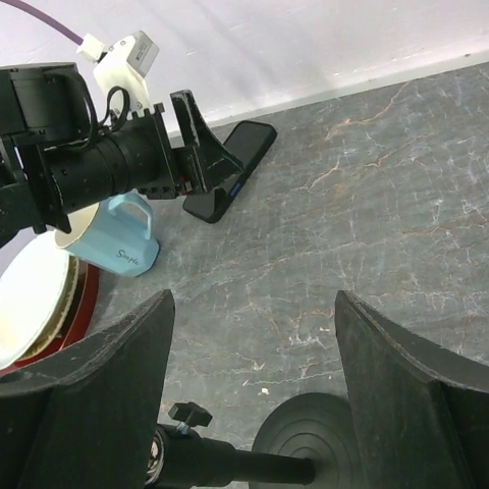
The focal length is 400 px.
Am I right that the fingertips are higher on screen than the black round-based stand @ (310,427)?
yes
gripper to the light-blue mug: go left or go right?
left
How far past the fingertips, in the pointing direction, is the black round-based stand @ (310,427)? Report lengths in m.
0.009 metres
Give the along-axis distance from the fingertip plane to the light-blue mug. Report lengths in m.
0.228 metres
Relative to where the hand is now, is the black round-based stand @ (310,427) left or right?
right
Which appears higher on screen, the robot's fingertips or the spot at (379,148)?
the spot at (379,148)
